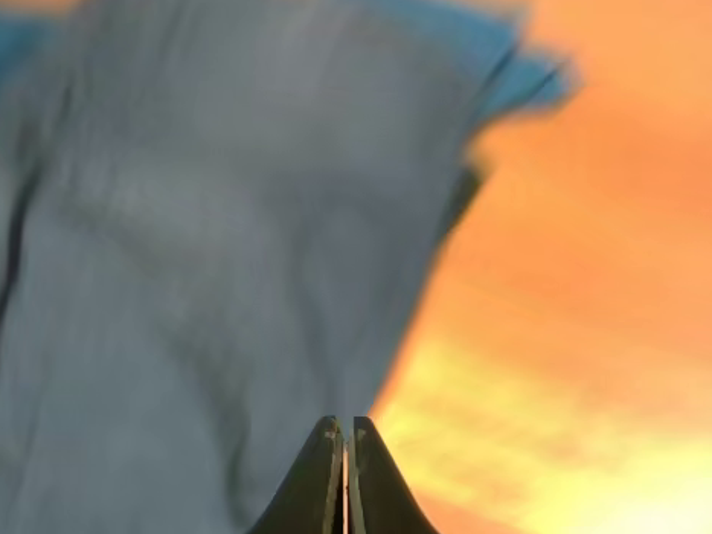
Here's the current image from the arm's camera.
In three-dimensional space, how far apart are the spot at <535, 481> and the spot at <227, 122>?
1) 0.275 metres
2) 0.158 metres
1
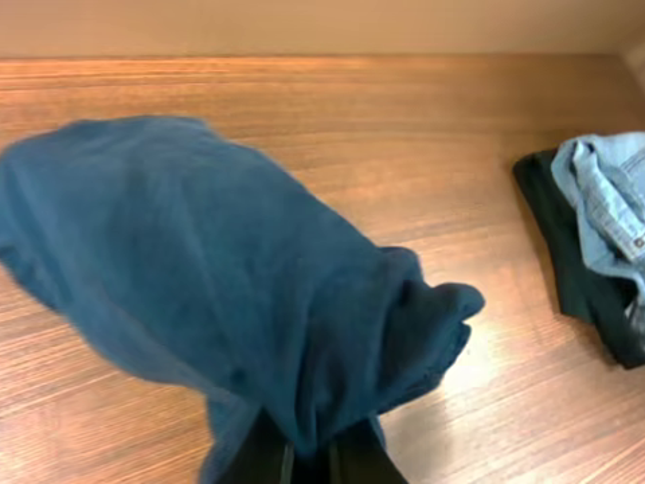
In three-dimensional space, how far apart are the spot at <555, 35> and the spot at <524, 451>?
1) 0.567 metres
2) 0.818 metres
1
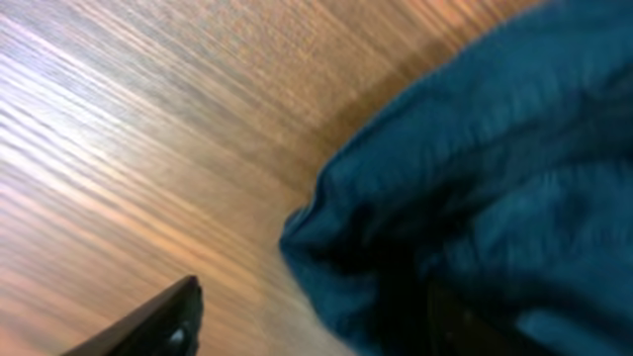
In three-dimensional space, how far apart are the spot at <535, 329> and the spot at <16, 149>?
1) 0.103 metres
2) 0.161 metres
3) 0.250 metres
3
